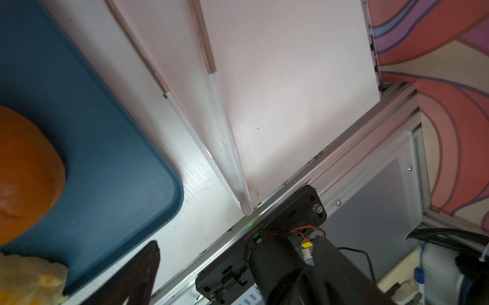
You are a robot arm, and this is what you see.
forward fingertip travel left to the blue tray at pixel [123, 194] (cm): 7
the blue tray horizontal offset from tool tip (cm; positive means right): -11
